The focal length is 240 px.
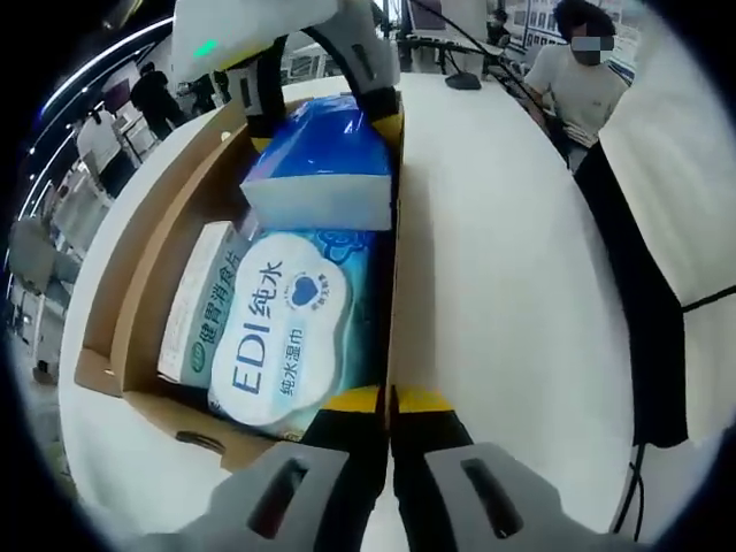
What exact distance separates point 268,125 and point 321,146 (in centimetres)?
5.7

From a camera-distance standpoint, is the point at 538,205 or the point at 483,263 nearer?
the point at 483,263

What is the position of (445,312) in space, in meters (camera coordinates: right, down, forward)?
(0.049, 0.024, 0.181)

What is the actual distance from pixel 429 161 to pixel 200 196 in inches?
9.81

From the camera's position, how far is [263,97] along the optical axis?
11.6 centimetres

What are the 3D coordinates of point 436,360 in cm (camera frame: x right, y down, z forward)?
(3.9, 5.7, 16.4)

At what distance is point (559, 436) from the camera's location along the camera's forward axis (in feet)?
0.404

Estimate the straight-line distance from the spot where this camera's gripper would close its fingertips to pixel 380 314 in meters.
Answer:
0.035

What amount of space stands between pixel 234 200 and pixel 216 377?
0.152m

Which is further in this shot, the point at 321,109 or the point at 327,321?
the point at 321,109

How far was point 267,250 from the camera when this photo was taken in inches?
5.28

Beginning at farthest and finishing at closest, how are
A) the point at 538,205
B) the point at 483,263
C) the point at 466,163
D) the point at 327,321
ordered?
the point at 466,163
the point at 538,205
the point at 483,263
the point at 327,321

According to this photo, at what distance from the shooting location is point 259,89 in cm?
10.8

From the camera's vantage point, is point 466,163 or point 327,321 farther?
point 466,163

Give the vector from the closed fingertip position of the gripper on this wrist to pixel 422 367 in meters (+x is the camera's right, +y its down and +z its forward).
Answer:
(0.031, 0.011, 0.038)

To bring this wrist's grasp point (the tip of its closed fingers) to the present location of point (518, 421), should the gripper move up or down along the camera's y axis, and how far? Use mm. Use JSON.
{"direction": "down", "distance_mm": 53}

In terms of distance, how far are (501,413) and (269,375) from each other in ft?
0.507

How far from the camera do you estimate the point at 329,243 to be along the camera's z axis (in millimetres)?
145

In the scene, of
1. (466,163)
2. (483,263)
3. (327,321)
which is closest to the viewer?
(327,321)

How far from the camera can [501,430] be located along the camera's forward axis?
0.442ft

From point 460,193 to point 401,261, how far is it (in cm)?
10.9

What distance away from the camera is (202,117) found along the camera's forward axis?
522mm

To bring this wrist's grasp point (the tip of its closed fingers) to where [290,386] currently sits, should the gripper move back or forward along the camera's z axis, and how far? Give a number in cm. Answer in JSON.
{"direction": "back", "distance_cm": 2.4}

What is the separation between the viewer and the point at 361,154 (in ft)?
0.414

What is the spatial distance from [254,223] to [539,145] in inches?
17.17

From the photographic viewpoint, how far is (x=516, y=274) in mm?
193

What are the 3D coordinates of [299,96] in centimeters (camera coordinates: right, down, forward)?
(-19.9, -44.5, 43.7)
